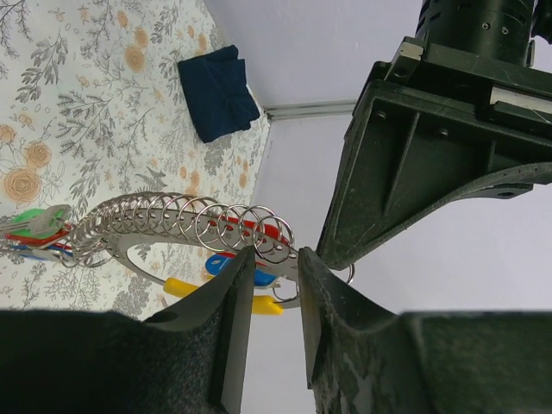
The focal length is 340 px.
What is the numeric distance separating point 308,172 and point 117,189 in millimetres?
537

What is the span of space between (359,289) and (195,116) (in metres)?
0.504

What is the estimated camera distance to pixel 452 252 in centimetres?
71.7

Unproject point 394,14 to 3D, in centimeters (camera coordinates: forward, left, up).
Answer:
(70.4, -24.4, 41.5)

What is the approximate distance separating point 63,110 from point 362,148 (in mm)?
420

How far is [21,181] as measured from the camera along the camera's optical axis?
0.382 metres

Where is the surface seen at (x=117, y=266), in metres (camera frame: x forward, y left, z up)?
(0.511, 0.246, -0.085)

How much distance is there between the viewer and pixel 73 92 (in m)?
0.434

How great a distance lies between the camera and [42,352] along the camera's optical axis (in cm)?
3.2

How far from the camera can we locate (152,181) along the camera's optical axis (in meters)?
0.572

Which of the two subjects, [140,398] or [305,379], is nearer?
[140,398]

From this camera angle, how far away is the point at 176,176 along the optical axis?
2.070 ft

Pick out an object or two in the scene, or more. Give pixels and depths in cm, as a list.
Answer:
- dark blue cloth (220, 90): 69.0 cm

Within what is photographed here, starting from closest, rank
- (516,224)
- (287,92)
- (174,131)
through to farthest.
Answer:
(174,131) < (516,224) < (287,92)

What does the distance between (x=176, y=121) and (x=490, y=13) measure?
55.0cm

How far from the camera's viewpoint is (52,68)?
408 mm

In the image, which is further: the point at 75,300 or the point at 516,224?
the point at 516,224

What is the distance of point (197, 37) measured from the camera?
0.670 meters
